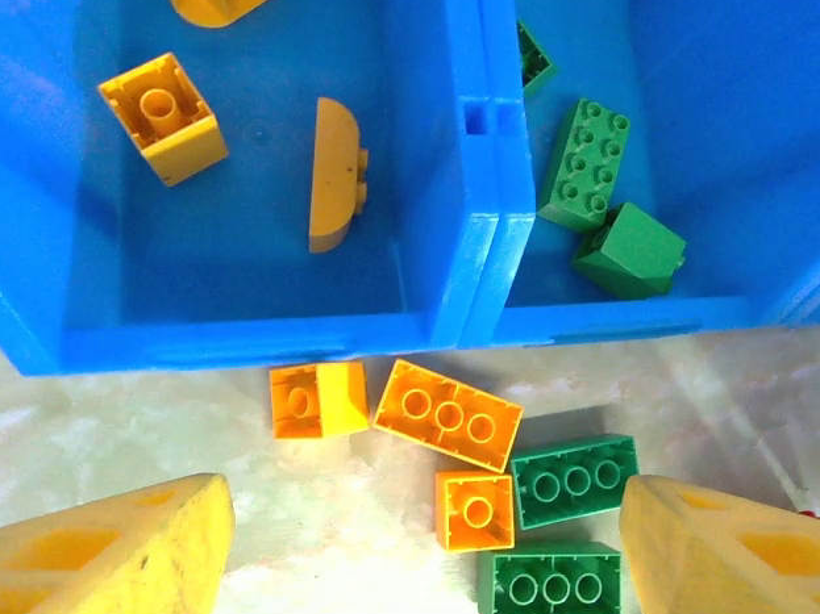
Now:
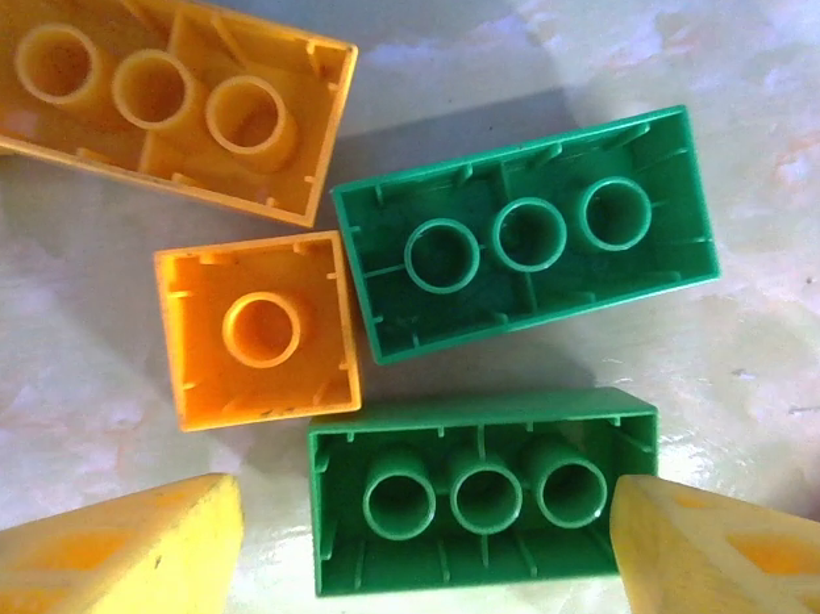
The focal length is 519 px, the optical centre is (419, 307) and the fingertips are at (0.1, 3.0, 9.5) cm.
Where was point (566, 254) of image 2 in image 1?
[590, 488]
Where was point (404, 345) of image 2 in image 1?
[531, 522]
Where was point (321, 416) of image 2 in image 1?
[498, 549]
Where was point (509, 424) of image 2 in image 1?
[561, 557]
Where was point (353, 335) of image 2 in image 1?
[513, 517]
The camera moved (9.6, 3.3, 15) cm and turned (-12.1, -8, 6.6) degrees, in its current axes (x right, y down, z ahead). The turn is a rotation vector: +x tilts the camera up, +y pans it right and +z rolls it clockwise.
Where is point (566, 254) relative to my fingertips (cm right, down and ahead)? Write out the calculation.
Same point in image 1: (590, 488)
Lens distortion: small
Corrected for the turn = (590, 488) rotated by (12.1, 8, -6.6) degrees = (679, 354)
Disparity in x = 679 - 566 = 113 px
Pixels from centre = 679 - 419 = 260 px
Depth = (focal length * move right - pixels from centre * move ahead) / disparity = (519 * 9.6 - 260 * 15) / 113 = (4982.4 - 3900) / 113 = 1082.4 / 113 = 9.6 cm
Right of the camera = (x - centre x) * depth / focal length = (566 - 419) * 9.6 / 519 = 2.7 cm
Down from the camera = (y - centre y) * depth / focal length = (254 - 307) * 9.6 / 519 = -1.0 cm
From the fingertips = (right, down, depth) - fingertips = (2.7, -1.0, 9.6) - (0.1, 3.0, 9.5) = (2.6, -4.0, 0.1) cm
Between the fingers? no
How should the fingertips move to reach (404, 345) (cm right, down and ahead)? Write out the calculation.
Same point in image 1: (531, 522)
Lens distortion: small
Corrected for the turn = (531, 522) rotated by (12.1, 8, -6.6) degrees = (618, 391)
Disparity in x = 618 - 404 = 214 px
Pixels from centre = 618 - 419 = 199 px
Depth = (focal length * move right - pixels from centre * move ahead) / disparity = (519 * 9.6 - 199 * 15) / 214 = (4982.4 - 2985) / 214 = 1997.4 / 214 = 9.3 cm
Right of the camera = (x - centre x) * depth / focal length = (404 - 419) * 9.3 / 519 = -0.3 cm
Down from the camera = (y - centre y) * depth / focal length = (345 - 307) * 9.3 / 519 = 0.7 cm
From the fingertips = (right, down, depth) - fingertips = (-0.3, 0.7, 9.3) - (0.1, 3.0, 9.5) = (-0.4, -2.3, -0.2) cm
Between the fingers? no
